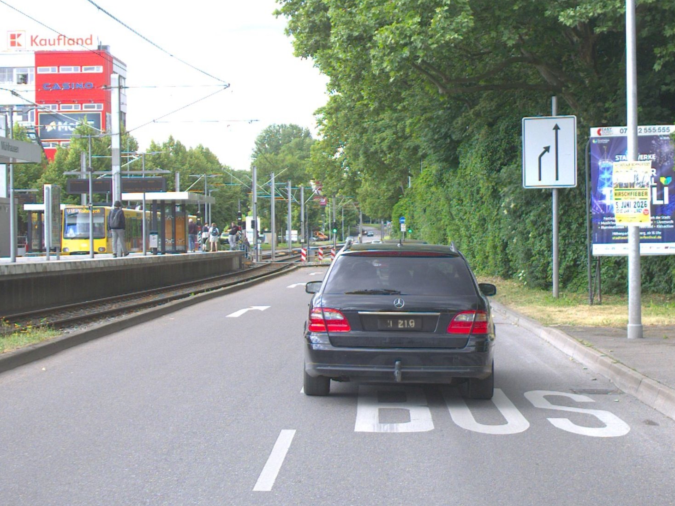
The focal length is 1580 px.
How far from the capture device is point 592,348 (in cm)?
2003

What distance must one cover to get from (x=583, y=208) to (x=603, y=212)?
18.2 feet

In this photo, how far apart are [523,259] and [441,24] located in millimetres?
16100

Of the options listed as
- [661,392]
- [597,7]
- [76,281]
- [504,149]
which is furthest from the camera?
[504,149]

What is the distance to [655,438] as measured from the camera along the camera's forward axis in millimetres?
12425

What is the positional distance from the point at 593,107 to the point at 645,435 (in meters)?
27.2

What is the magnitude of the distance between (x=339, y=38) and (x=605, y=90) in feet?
22.8

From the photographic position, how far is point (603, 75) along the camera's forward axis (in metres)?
37.4

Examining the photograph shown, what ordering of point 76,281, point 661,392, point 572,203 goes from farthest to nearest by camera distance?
point 76,281, point 572,203, point 661,392

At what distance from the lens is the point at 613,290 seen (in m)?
37.4

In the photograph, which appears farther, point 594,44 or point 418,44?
point 594,44

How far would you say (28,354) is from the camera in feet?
60.1

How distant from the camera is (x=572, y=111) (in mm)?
39708

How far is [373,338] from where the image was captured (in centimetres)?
1365

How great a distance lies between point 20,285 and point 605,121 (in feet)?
46.6

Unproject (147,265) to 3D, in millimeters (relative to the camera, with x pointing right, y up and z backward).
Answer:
(-6277, -431, -52117)

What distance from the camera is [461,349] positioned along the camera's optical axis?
13626 millimetres

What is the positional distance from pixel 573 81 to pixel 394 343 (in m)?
27.0

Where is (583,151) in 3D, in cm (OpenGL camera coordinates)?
(558, 228, -3588)

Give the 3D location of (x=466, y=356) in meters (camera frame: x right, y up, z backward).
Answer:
(1.11, -0.89, -13.62)

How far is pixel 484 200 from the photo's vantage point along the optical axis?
173 ft

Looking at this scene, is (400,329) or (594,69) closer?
(400,329)

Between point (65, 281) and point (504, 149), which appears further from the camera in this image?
point (504, 149)
